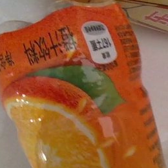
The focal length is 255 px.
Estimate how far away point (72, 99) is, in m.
0.09
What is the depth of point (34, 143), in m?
0.09
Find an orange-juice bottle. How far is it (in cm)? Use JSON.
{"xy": [88, 153], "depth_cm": 8.8}
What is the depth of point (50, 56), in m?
0.08
